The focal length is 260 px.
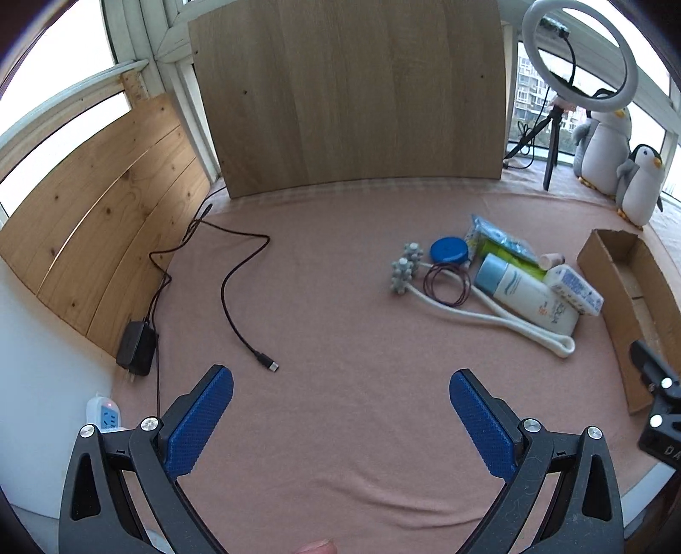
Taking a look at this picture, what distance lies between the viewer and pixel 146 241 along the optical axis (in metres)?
0.339

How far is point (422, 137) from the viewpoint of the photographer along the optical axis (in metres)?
0.388

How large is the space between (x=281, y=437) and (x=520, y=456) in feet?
0.717

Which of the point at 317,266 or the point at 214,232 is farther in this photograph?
the point at 214,232

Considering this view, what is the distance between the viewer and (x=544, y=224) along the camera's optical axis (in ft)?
1.096

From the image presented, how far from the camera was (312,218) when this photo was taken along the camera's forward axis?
1.317 ft

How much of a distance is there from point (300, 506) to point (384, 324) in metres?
0.205

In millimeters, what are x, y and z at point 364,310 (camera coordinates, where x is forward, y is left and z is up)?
(290, -25, -23)

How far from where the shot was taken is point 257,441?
217 mm

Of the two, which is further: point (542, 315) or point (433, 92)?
point (433, 92)

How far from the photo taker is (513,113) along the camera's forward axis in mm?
394

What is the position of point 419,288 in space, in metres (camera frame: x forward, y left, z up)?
(0.298, -0.092, 0.003)

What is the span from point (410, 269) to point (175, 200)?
447mm

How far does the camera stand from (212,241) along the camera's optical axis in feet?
1.339

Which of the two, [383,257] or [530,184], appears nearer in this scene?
[383,257]

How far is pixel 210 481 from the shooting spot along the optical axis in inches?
7.48

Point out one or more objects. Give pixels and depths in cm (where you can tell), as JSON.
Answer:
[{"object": "black charger brick", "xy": [136, 347], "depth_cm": 25.6}, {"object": "pink cloth", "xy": [341, 341], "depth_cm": 27.2}, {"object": "black cable", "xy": [223, 293]}]

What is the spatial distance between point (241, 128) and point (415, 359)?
465 mm
